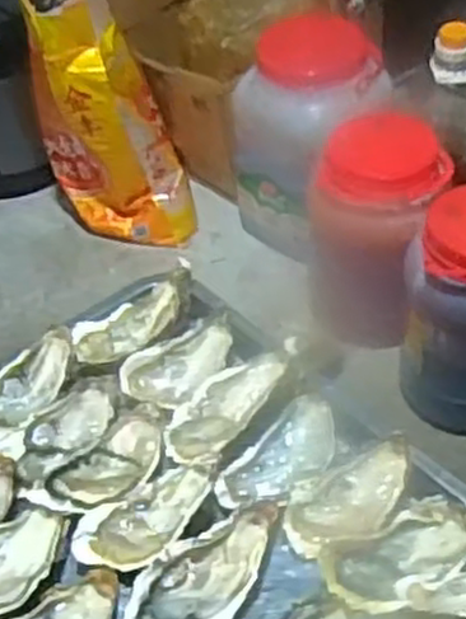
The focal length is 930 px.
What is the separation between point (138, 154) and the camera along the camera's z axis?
1.37 metres

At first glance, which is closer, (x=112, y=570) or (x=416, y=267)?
(x=112, y=570)

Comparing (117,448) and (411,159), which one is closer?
(117,448)

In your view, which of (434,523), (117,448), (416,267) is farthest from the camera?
(416,267)

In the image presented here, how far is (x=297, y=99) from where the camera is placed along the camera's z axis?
1264mm

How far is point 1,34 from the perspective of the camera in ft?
4.76

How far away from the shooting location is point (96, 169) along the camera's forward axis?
1.39 metres

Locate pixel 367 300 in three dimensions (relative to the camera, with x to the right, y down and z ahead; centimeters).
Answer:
(16.9, -1.1, 117.6)

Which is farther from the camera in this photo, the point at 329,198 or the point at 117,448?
the point at 329,198

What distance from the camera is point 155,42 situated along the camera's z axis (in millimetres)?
1580

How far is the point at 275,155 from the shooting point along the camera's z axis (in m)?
1.32

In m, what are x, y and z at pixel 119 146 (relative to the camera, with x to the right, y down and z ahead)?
(-0.161, -0.229, 1.331)

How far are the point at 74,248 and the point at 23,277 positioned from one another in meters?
0.09

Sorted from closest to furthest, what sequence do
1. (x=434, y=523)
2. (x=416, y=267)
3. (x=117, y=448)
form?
(x=434, y=523) → (x=117, y=448) → (x=416, y=267)

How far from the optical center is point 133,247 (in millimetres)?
1405

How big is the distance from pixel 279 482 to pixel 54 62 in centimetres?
80.7

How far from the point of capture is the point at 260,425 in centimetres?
60.3

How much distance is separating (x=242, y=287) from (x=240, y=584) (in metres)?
0.91

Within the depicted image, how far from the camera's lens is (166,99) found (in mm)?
1442

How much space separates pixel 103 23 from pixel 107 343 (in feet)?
2.35

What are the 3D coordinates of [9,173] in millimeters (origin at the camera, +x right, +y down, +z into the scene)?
(-362, -220, 1529)

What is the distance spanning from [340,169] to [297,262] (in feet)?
1.12

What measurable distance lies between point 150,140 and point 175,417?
2.764ft
